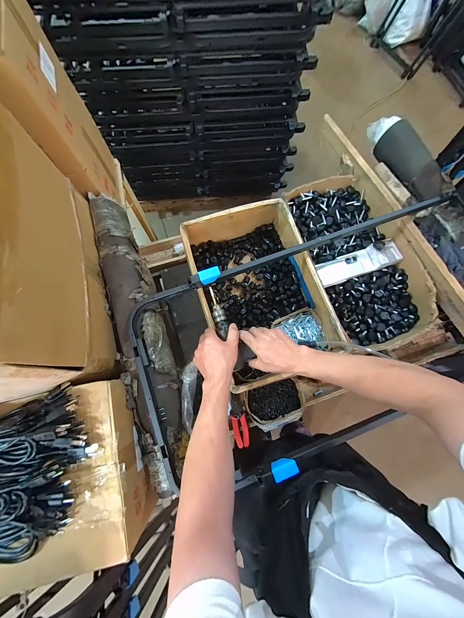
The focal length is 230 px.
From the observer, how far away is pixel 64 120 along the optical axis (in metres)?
0.587

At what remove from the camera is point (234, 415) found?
0.756 meters

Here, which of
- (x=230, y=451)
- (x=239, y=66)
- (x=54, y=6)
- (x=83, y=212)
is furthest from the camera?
(x=239, y=66)

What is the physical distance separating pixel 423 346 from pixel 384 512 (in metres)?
0.819

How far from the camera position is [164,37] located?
0.811 metres

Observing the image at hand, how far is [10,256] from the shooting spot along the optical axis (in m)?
0.356

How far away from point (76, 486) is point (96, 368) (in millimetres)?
236

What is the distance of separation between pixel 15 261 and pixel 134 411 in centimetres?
40.9

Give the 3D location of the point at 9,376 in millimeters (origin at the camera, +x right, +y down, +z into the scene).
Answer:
(-343, 104, 358)

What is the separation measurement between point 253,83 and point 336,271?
3.089 feet

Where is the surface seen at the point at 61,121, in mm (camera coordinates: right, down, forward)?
(-421, -464, 573)

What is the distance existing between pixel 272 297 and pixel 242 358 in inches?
12.24

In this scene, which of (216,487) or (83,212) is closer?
(216,487)

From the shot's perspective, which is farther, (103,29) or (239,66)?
(239,66)

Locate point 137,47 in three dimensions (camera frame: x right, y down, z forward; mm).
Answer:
(-340, -937, 831)

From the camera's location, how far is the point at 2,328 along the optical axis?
32.7 cm

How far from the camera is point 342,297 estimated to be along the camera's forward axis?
2.553 ft

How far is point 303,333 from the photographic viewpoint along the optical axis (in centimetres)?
73.9

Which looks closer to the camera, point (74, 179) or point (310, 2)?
point (74, 179)

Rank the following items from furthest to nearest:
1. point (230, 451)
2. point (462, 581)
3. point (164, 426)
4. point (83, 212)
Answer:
1. point (83, 212)
2. point (164, 426)
3. point (230, 451)
4. point (462, 581)

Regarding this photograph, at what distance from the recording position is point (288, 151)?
1.291 meters

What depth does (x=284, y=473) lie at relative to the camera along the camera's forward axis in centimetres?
47.6

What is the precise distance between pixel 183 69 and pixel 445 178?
3.416 feet
